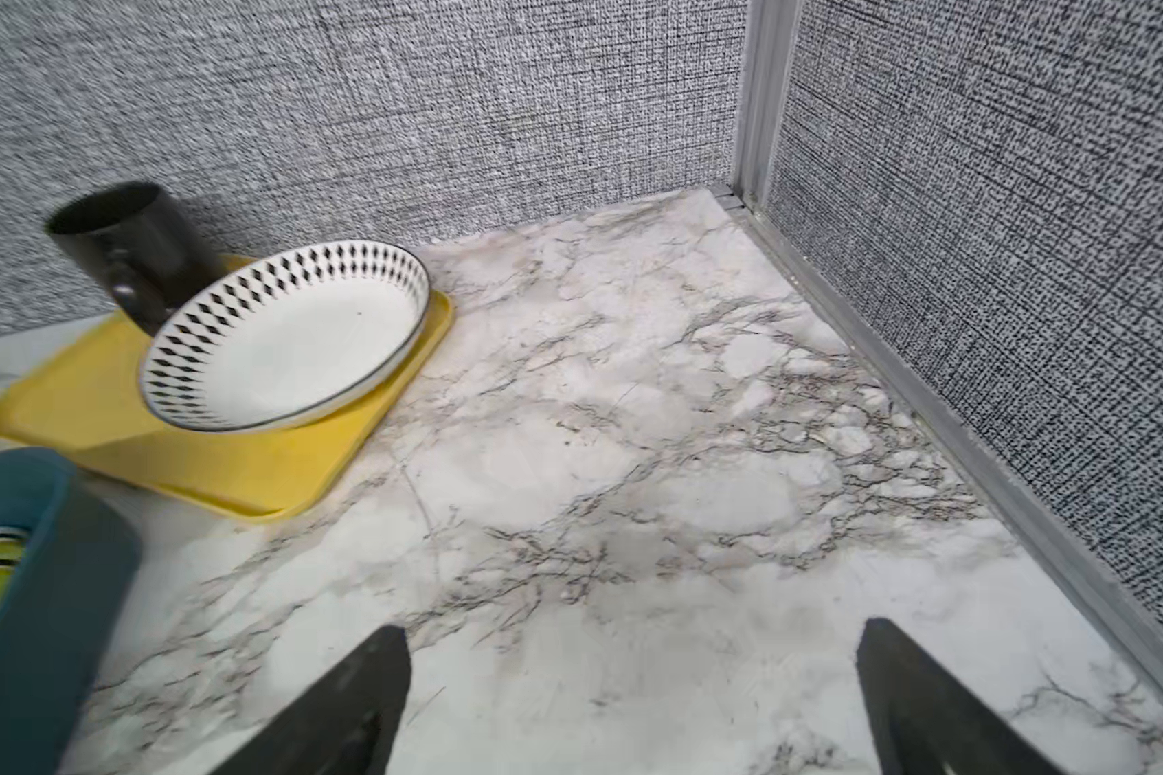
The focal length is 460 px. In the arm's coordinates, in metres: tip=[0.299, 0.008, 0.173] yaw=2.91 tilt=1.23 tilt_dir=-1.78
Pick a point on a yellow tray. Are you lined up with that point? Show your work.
Yellow tray: at (255, 477)
Spot straight below the gripper: (651, 772)
Error right in the image ~ -0.266 m
Error up in the image ~ 0.149 m
Image right, in the arm's axes = (cos(yaw), sin(yaw)) = (cos(2.91), sin(2.91)) = (-0.973, 0.230)
Image up, in the arm's axes = (-sin(yaw), cos(yaw)) = (-0.230, -0.973)
Move = error right * image right + error up * image up = -0.266 * (-0.973, 0.230) + 0.149 * (-0.230, -0.973) = (0.225, -0.206) m
New position = tip + move = (0.299, 0.008) + (0.225, -0.206) = (0.524, -0.198) m
Distance to move = sqrt(0.225**2 + (-0.206)**2) = 0.305 m
Lined up (within 0.02 m)? 0.305 >= 0.02, so no
